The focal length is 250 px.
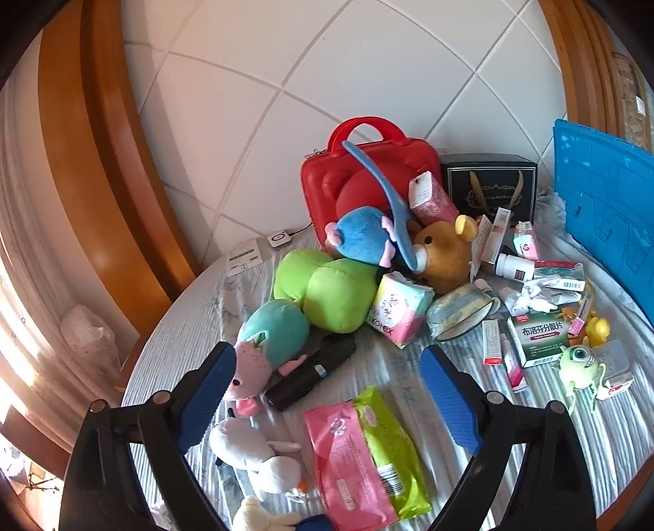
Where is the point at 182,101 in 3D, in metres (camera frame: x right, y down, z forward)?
(-0.409, -0.500, 0.501)

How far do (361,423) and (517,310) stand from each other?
0.29 m

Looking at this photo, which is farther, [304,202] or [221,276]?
[304,202]

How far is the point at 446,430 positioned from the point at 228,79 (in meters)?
0.86

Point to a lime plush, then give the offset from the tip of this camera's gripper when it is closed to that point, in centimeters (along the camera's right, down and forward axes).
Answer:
(327,286), offset (0.2, -2.1, 22.1)

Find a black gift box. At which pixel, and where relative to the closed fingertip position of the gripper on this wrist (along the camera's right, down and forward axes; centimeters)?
(490,184), offset (37.9, -24.6, 32.6)

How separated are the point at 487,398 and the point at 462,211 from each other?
552 mm

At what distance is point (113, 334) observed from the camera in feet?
2.75

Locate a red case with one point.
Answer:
[364, 175]

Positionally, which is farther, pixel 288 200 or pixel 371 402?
pixel 288 200

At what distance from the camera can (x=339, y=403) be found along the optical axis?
0.29 meters

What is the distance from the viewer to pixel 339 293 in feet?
1.12

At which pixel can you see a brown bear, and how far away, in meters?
(441, 253), 0.347 meters

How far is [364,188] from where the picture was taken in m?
0.43

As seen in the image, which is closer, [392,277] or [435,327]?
[435,327]

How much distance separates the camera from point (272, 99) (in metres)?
0.53

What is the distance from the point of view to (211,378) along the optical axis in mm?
86

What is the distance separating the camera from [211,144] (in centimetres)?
59.2

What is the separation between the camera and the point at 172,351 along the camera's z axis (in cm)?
44.0

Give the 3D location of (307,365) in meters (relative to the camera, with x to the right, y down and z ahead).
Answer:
(-0.025, 0.120, 0.321)

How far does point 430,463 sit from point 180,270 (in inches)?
31.32
